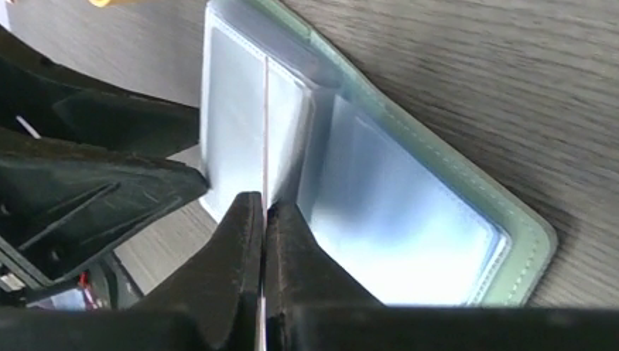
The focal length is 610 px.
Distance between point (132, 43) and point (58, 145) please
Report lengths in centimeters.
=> around 13 centimeters
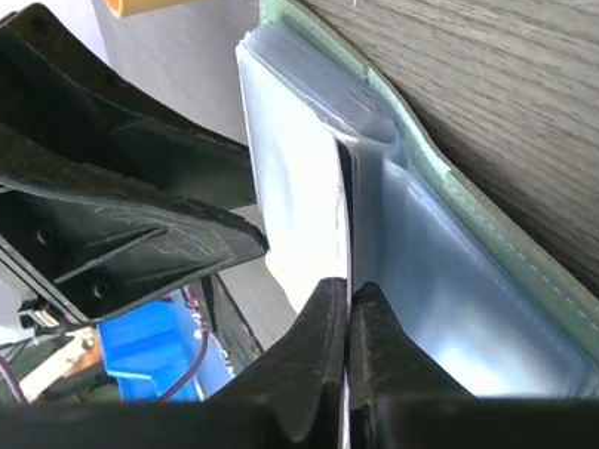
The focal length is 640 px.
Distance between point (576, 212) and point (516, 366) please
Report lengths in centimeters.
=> around 4 centimeters
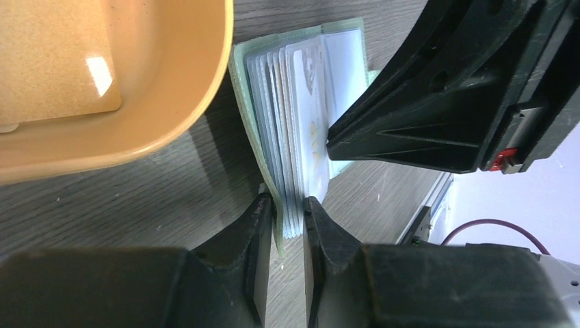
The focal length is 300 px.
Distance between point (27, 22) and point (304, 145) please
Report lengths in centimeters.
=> around 11 centimeters
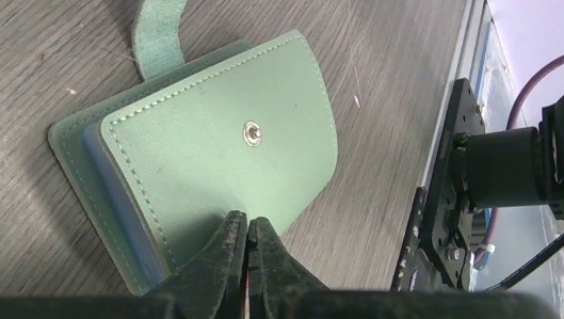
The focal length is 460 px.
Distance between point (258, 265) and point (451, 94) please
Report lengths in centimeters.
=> around 39 centimeters
